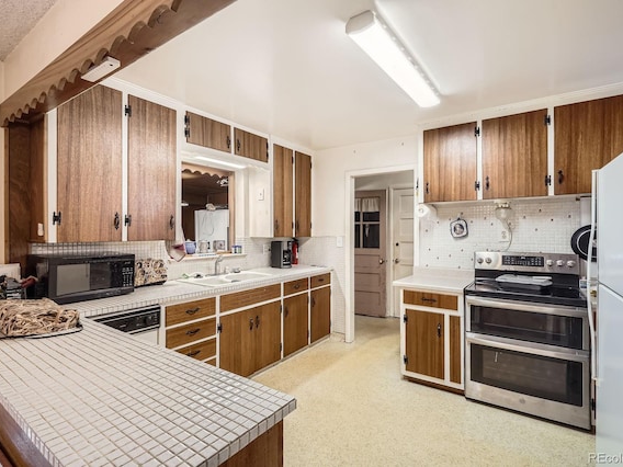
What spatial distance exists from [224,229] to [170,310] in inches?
59.4

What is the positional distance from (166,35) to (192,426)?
1.19m

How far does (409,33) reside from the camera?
1.79m

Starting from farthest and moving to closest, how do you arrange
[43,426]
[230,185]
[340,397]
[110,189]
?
1. [230,185]
2. [340,397]
3. [110,189]
4. [43,426]

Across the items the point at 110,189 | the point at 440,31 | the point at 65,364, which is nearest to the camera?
the point at 65,364

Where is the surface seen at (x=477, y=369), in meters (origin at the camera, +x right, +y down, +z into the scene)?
(1.30, 1.07, 2.63)

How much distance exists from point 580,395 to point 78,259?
11.1 feet

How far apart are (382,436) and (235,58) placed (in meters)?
2.58

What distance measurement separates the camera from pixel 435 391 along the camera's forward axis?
111 inches

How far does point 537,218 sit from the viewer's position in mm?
2943

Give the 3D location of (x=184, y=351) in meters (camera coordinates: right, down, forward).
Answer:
(-0.91, 0.85, 2.39)

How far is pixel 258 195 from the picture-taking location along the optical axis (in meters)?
3.74

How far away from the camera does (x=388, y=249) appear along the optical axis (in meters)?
5.25

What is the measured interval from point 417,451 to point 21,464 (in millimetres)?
1987

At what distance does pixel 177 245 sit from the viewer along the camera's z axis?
286 cm

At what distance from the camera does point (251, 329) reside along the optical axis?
299 cm

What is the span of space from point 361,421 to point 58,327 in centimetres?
195

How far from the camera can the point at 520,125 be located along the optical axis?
282 centimetres

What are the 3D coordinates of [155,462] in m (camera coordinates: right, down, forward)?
(-0.31, 0.45, 0.65)

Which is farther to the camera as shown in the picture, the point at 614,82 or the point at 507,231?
the point at 507,231

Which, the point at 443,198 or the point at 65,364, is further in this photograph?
the point at 443,198

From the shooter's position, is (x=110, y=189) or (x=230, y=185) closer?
(x=110, y=189)

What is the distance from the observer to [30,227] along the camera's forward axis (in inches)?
82.2
